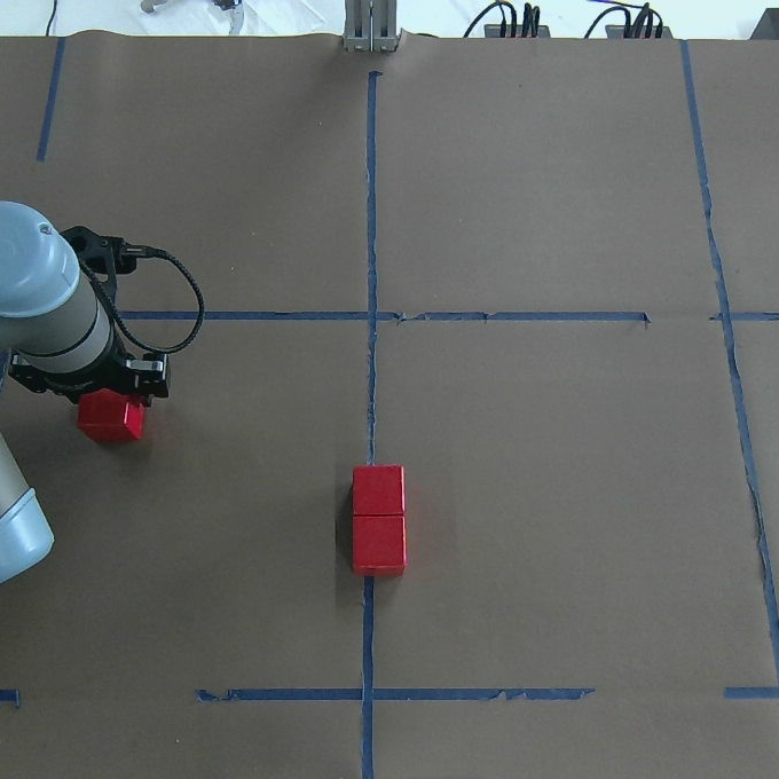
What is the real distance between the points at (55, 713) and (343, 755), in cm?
27.3
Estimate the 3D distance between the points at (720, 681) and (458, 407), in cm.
36.8
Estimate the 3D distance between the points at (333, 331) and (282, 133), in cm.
27.6
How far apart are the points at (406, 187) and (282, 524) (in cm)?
43.1
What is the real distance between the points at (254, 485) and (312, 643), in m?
0.17
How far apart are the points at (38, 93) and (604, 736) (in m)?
0.98
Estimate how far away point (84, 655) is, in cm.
76.5
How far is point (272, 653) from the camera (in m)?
0.77
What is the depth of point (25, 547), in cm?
55.1
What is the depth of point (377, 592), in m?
0.79
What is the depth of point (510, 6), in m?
1.13
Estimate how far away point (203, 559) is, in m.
0.80
